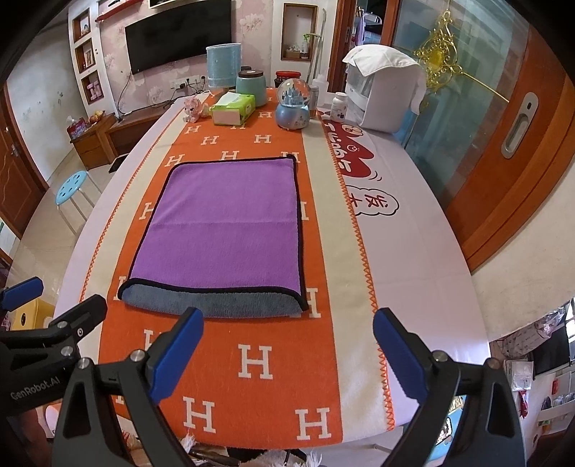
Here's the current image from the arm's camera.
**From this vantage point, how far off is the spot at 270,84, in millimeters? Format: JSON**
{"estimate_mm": 1738}

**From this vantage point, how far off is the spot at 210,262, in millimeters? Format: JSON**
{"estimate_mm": 331}

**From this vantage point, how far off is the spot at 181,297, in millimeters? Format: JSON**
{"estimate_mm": 286}

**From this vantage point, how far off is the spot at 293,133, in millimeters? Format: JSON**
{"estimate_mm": 570}

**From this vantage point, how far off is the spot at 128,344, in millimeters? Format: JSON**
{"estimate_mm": 246}

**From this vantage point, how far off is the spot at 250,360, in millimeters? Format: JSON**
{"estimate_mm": 259}

